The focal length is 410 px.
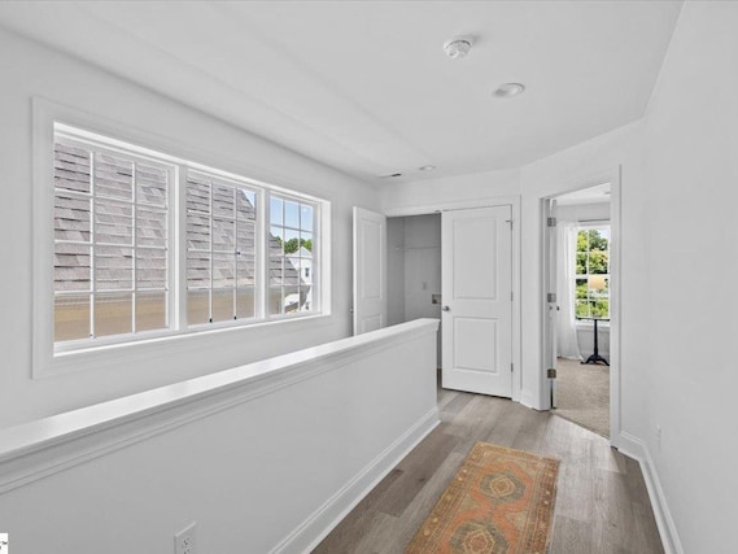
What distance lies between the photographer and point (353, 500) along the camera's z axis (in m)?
2.19

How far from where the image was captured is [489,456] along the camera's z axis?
284 cm

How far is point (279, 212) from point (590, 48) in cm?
258

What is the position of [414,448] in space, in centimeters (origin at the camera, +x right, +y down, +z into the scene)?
(33, 124, 295)

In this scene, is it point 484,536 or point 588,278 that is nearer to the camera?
point 484,536

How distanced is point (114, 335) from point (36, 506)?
65.1 inches

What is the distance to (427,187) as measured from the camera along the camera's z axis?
15.3ft

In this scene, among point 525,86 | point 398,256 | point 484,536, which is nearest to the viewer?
point 484,536

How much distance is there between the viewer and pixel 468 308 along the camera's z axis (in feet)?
14.4

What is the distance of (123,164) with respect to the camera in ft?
8.07

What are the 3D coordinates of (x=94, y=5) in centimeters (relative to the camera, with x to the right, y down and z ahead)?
(-113, -111, 163)

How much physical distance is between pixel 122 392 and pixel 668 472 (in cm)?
285

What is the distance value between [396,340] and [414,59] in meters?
1.66

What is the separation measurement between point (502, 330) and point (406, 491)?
228 cm

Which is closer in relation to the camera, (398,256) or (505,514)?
(505,514)

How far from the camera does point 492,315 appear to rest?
14.0 ft

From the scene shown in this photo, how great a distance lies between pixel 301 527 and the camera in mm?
1795

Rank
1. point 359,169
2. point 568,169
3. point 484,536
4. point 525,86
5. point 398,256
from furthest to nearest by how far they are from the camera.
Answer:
point 398,256 → point 359,169 → point 568,169 → point 525,86 → point 484,536

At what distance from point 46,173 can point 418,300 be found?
4467mm

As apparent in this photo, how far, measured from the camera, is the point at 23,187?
1.84 m

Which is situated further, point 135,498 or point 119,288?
point 119,288

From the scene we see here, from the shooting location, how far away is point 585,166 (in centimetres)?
330

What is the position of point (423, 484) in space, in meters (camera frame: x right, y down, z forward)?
(0.32, 1.24, 2.44)
